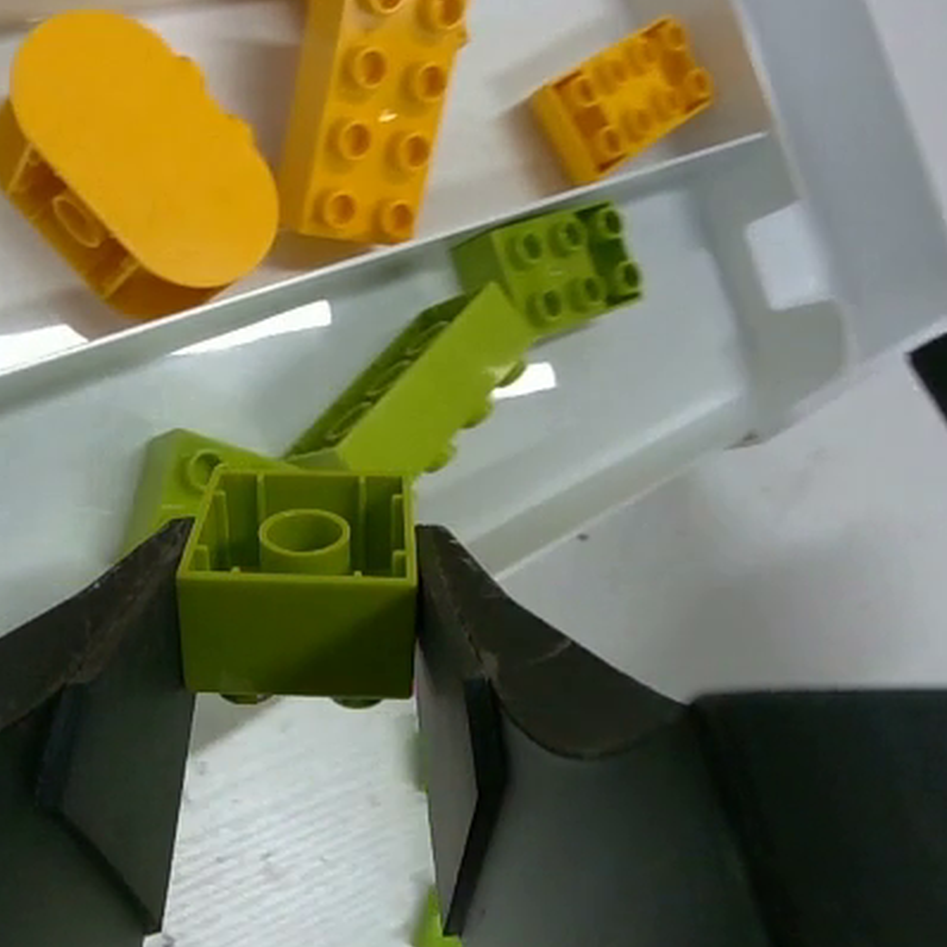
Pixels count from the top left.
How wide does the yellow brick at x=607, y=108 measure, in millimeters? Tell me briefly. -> The yellow brick at x=607, y=108 is approximately 31 mm in width.
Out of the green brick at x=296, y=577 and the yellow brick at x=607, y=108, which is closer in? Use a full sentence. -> Checking the green brick at x=296, y=577 against the yellow brick at x=607, y=108, the one with less depth is the green brick.
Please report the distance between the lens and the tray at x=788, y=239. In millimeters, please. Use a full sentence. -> Looking through the camera, the tray at x=788, y=239 is about 329 mm away.
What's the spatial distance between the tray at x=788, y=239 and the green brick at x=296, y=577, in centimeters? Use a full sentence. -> Measured in 3D, the distance from the tray at x=788, y=239 to the green brick at x=296, y=577 is 28 cm.
